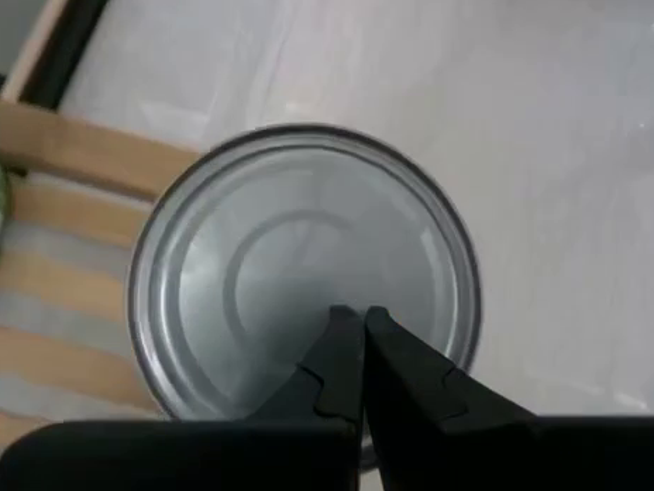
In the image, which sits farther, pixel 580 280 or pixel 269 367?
pixel 580 280

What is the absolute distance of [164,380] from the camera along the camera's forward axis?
0.11 m

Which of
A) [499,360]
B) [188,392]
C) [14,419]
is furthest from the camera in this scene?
[499,360]

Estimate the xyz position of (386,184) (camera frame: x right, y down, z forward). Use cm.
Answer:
(1.6, -1.7, 12.6)

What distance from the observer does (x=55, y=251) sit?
176 millimetres

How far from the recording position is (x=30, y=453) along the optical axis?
1.35 inches

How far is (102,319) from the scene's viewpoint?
0.570 feet

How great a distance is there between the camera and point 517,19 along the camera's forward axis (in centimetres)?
41.5

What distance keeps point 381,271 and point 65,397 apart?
0.13 meters

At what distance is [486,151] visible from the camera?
0.39m

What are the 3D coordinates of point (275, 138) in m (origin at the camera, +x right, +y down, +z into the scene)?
(-0.014, -0.028, 0.121)

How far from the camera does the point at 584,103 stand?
407 millimetres

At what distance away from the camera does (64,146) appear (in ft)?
0.58

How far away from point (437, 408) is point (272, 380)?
0.194 feet

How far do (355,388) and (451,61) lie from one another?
391mm

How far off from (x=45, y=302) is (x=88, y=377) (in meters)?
0.03

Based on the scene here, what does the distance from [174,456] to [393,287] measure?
0.09 meters

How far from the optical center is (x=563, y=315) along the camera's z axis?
36.4 cm

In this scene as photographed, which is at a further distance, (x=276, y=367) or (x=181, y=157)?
(x=181, y=157)

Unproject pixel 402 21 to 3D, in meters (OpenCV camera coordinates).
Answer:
(0.064, -0.192, 0.395)

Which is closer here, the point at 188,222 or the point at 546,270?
the point at 188,222

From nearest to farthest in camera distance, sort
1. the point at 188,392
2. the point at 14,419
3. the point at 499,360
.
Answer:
1. the point at 188,392
2. the point at 14,419
3. the point at 499,360

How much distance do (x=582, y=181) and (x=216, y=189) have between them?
1.214 ft
